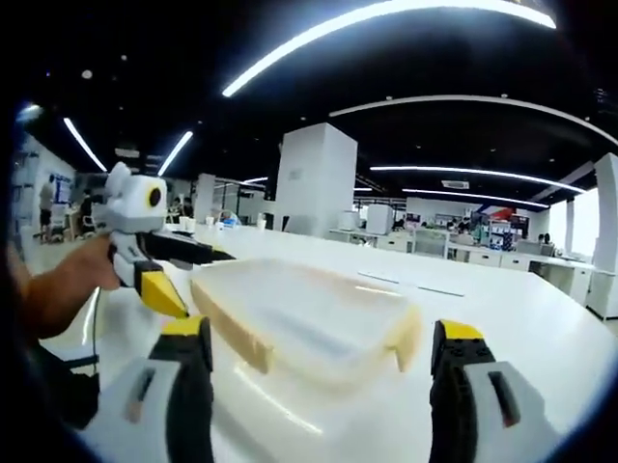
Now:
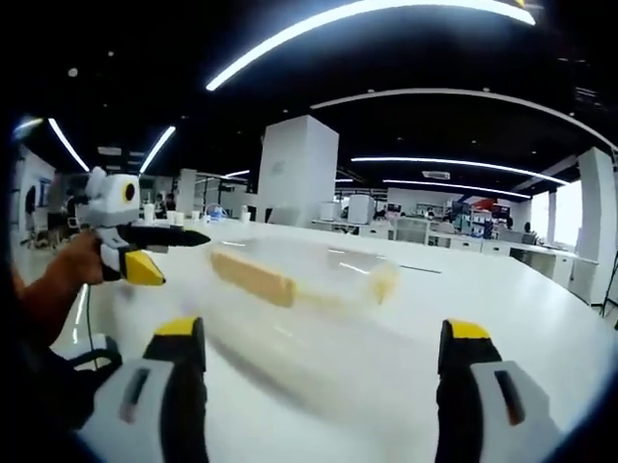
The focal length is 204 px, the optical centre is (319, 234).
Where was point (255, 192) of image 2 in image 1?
[273, 199]
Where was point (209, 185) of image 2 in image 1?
[227, 191]
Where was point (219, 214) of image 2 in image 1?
[234, 221]
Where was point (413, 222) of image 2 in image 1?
[432, 233]
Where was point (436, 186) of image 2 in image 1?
[456, 196]
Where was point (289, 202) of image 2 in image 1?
[306, 210]
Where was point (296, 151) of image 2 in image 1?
[315, 159]
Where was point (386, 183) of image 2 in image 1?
[405, 193]
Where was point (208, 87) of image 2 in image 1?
[224, 93]
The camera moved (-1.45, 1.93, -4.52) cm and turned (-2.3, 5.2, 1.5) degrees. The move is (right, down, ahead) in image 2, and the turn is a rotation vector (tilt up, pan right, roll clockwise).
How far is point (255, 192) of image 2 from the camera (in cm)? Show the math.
In image 1: (273, 199)
Lens distortion: small
With the camera's turn undone = (273, 199) rotated by (2.3, -5.2, -1.5) degrees = (252, 191)
Shift in x = 252 - 255 = -3 px, too small to triangulate
Depth: about 396.6 cm
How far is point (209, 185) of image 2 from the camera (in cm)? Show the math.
In image 1: (227, 191)
Lens distortion: too large to triangulate
Depth: about 532.8 cm
